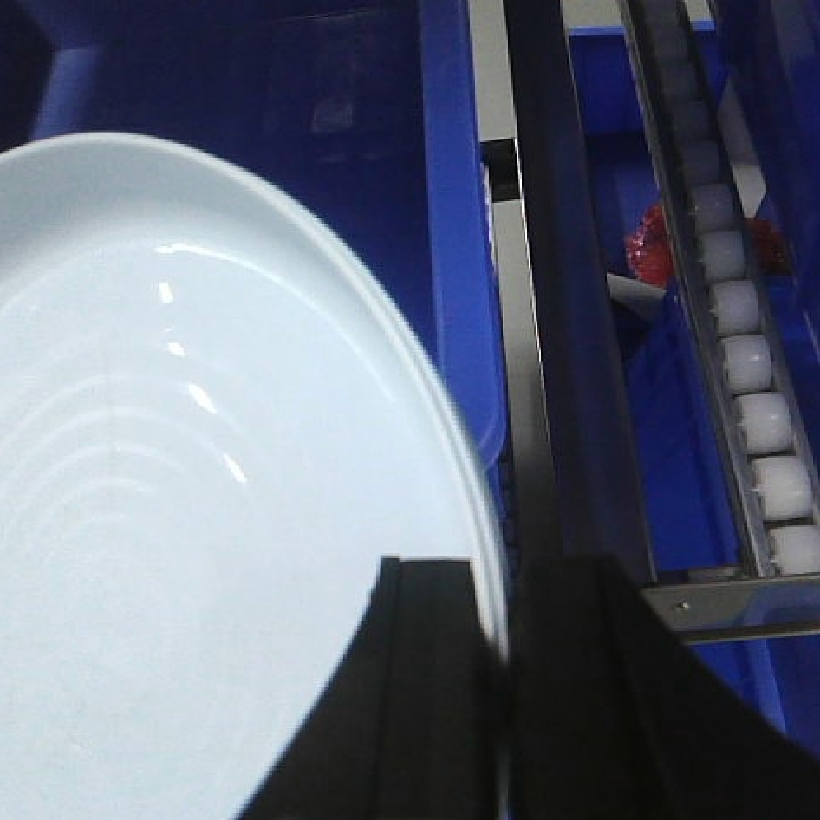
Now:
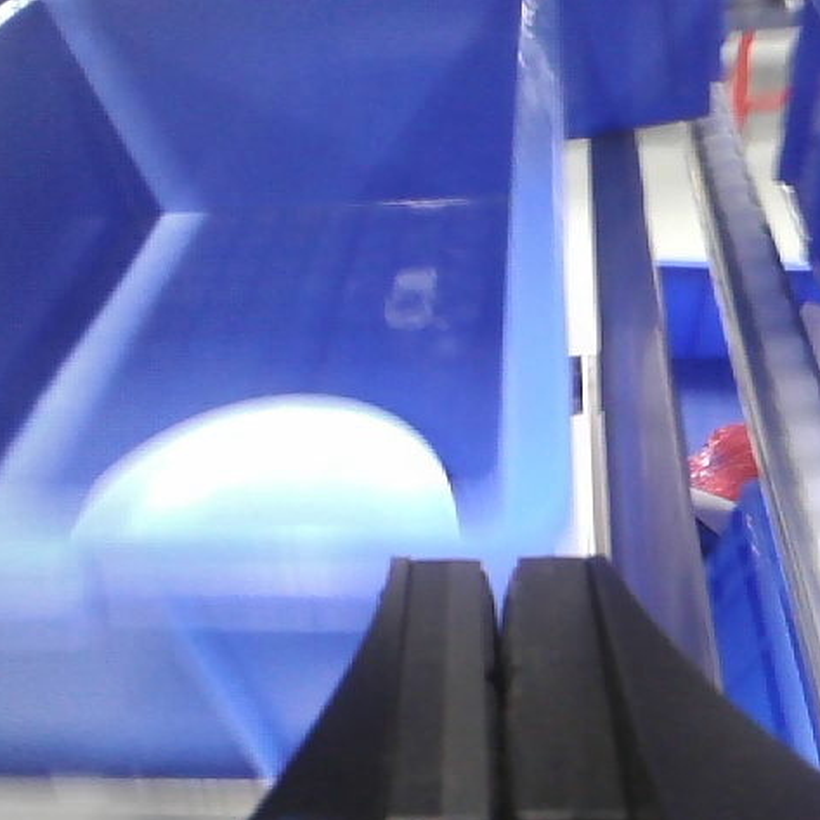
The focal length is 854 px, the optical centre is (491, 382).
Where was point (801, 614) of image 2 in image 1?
[712, 413]
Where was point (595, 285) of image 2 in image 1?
[515, 104]
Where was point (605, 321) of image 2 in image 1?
[528, 145]
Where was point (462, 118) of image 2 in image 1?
out of view
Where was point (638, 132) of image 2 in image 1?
out of view
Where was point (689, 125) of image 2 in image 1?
out of view
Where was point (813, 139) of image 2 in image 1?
out of view
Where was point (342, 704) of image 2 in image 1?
on the gripper
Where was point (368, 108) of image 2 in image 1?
out of view
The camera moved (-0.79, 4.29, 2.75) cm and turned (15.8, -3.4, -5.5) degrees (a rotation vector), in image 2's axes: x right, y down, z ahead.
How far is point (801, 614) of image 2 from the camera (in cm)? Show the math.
Match in image 1: (712, 413)
Lens distortion: small
Without the rotation = (712, 413) rotated by (-15.8, 3.4, 5.5) degrees = (765, 686)
Parallax in y = 686 - 614 = 72 px
Pixels from centre = 686 - 382 = 304 px
Depth = (focal length * move down - pixels from centre * move ahead) / parallax = (854 * 4.29 - 304 * 2.75) / 72 = (3663.66 - 836) / 72 = 2827.66 / 72 = 39.3 cm
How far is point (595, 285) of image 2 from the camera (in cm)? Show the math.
Match in image 1: (515, 104)
Lens distortion: small
Without the rotation = (515, 104) rotated by (-15.8, 3.4, 5.5) degrees = (578, 354)
Parallax in y = 354 - 285 = 69 px
Pixels from centre = 354 - 382 = -28 px
Depth = (focal length * move down - pixels from centre * move ahead) / parallax = (854 * 4.29 - (-28) * 2.75) / 69 = (3663.66 - (-77)) / 69 = 3740.66 / 69 = 54.2 cm
